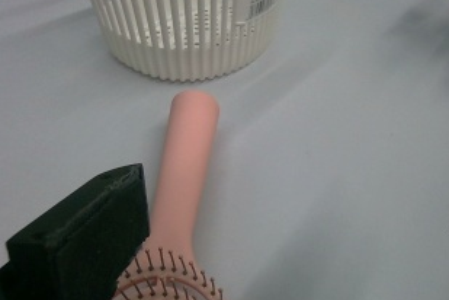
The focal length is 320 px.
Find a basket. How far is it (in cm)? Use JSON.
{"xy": [188, 28], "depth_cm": 20.2}
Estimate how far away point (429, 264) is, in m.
0.18
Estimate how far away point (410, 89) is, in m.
0.28
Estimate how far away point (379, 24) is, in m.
0.35
